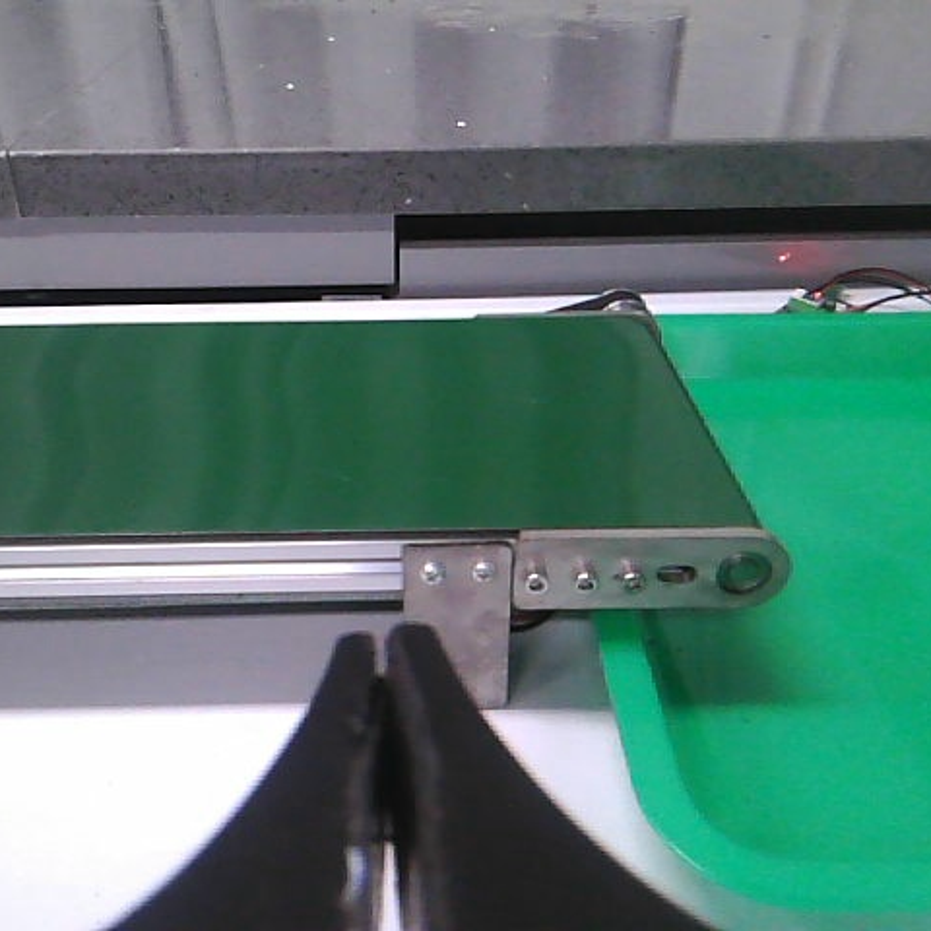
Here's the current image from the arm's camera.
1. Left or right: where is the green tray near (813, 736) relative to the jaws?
Right, no doubt.
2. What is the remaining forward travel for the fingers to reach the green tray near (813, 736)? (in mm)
156 millimeters ahead.
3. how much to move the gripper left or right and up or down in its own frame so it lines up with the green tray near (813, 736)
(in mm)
The gripper should go 134 millimeters right and 123 millimeters down.
